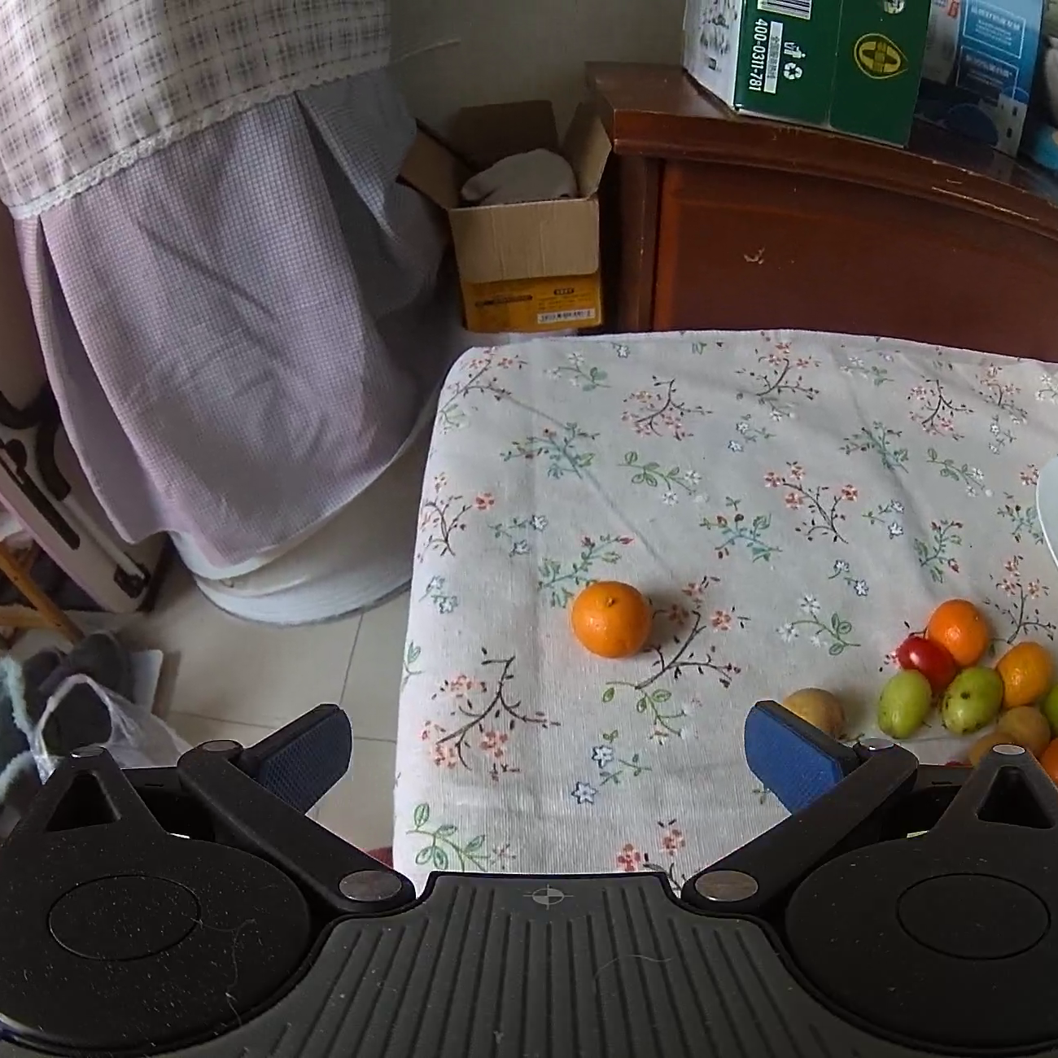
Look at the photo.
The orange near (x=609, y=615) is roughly 1.3 inches across.
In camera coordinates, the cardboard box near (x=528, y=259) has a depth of 18.7 inches.
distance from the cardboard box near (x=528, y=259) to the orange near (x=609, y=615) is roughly 14.4 inches
